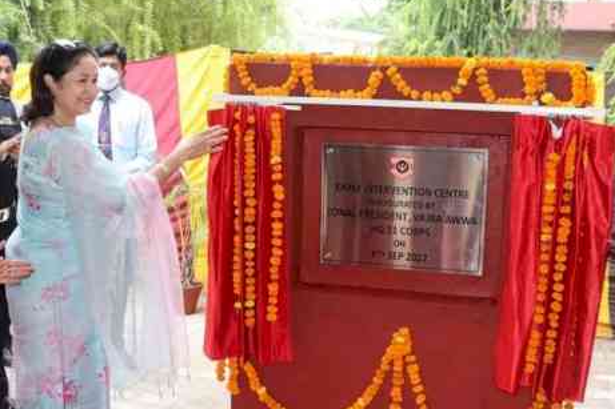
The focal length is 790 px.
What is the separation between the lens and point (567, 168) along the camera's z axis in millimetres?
2553

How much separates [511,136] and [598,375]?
2.50m

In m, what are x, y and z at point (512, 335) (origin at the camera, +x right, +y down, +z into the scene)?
(0.69, 0.44, 2.65)

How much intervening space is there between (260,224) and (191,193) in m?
2.97

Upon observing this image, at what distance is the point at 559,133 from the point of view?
2.56 metres

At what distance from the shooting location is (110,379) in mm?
2896

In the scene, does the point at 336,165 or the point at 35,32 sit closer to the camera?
the point at 336,165

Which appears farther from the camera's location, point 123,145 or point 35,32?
point 35,32

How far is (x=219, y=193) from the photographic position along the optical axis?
9.59 feet

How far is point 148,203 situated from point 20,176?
43 cm

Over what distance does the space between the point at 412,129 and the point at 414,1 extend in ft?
18.1

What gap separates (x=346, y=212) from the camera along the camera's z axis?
292cm

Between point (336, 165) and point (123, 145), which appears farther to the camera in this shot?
point (123, 145)

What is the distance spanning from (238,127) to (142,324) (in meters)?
0.80

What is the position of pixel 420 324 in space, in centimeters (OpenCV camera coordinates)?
(42, 44, 290)

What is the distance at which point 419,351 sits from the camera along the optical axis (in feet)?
9.56

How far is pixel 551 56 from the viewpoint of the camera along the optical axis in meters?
8.28

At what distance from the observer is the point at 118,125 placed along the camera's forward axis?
16.5 feet

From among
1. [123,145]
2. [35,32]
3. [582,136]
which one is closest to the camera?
[582,136]

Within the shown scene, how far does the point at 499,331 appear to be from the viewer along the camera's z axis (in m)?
2.75

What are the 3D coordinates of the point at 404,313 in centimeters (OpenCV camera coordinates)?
(36, 40, 291)

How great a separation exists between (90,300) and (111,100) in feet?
8.27

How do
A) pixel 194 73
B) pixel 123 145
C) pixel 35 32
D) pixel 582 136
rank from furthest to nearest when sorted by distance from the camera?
pixel 35 32 > pixel 194 73 > pixel 123 145 > pixel 582 136
